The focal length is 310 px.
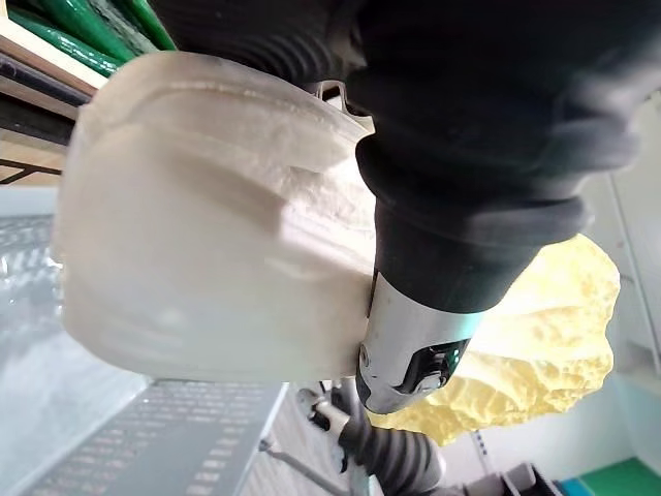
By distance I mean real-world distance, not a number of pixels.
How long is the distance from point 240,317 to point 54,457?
1.214 feet

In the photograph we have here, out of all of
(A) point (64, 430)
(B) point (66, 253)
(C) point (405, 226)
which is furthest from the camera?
(A) point (64, 430)

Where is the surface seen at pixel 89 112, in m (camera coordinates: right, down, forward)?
(-0.066, -0.038, 0.082)

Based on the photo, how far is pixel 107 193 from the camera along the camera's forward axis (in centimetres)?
8.3

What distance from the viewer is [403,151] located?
0.197 feet

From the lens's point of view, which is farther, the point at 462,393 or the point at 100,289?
the point at 462,393

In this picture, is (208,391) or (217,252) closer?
(217,252)

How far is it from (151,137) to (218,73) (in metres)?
0.023

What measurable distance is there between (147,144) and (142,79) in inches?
0.59

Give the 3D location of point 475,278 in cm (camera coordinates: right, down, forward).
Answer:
(3.1, 0.5, 7.1)

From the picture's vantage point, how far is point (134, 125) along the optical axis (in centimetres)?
7.8

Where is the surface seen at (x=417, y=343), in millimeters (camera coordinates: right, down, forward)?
(19, 21, 74)

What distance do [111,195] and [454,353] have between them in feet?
0.319

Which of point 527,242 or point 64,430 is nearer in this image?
point 527,242

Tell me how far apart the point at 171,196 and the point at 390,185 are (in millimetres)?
58

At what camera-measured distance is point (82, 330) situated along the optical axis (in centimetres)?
9.8

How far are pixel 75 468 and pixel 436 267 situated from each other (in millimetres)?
419

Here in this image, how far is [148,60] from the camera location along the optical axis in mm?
75

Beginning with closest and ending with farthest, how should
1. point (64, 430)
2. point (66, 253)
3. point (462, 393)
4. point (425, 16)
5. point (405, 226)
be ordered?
point (425, 16) < point (405, 226) < point (66, 253) < point (462, 393) < point (64, 430)

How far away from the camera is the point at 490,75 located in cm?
4.6

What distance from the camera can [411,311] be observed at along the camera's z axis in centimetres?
7.4

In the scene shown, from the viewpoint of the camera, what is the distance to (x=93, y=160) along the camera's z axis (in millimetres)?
81

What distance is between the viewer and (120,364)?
0.098 meters
